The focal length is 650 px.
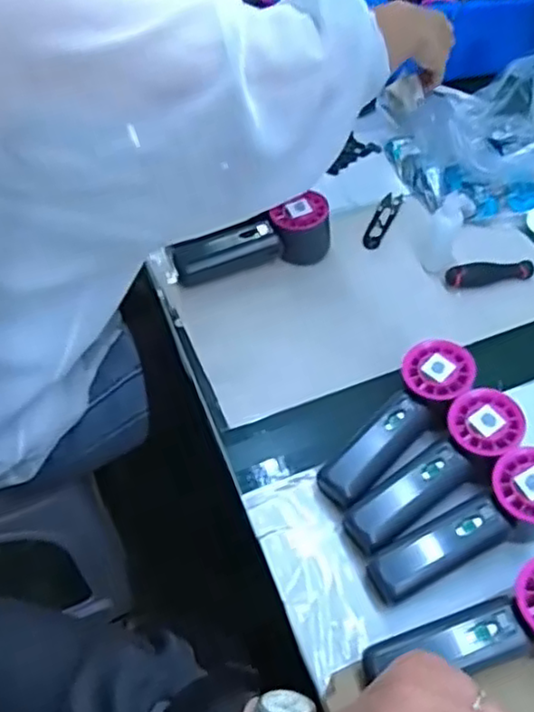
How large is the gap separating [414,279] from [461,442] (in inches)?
8.91

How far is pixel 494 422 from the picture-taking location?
47.5 cm

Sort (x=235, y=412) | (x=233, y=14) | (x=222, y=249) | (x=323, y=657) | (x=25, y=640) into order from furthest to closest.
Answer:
(x=222, y=249) > (x=235, y=412) > (x=233, y=14) > (x=323, y=657) > (x=25, y=640)

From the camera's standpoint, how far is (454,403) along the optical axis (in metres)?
0.491

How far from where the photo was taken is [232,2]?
0.475 m

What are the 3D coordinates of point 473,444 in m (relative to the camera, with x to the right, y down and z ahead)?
(0.154, 0.066, 0.473)

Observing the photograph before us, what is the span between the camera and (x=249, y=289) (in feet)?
2.099

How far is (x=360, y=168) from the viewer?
0.773 meters

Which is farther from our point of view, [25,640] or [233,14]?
[233,14]

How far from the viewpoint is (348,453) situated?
48.7cm

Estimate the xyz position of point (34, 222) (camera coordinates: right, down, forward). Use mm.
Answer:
(-180, -104, 535)

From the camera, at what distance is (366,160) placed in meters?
0.781

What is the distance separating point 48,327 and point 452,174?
0.453 meters

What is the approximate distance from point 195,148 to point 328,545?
31.4cm

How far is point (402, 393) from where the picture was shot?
510 millimetres

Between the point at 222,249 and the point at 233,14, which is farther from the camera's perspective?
the point at 222,249

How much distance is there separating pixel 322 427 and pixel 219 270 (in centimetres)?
19.7

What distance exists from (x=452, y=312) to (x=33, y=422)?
1.370ft

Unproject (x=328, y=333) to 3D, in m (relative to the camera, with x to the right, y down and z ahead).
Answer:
(0.057, -0.021, 0.605)

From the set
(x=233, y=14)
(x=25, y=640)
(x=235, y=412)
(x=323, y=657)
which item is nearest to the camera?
(x=25, y=640)

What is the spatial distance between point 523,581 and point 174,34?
1.431ft

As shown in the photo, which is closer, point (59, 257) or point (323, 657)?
point (323, 657)

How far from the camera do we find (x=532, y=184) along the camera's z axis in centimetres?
70.4
